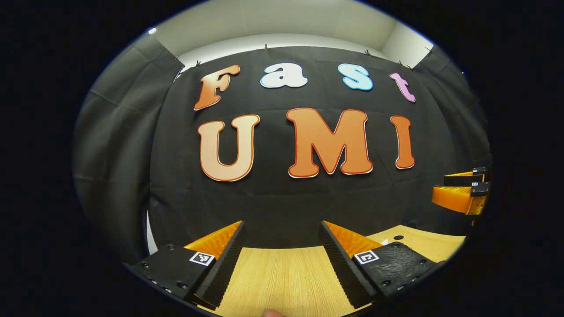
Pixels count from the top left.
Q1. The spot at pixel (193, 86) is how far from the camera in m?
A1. 0.68 m

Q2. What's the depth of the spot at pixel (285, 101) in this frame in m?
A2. 0.60 m

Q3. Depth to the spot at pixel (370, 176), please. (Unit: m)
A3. 0.54 m

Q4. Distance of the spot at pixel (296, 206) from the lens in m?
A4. 0.55 m

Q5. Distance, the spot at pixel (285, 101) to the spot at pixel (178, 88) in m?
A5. 0.84 m

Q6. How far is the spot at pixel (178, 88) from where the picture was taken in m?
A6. 0.70 m

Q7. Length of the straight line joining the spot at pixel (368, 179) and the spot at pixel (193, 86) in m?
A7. 1.18 m

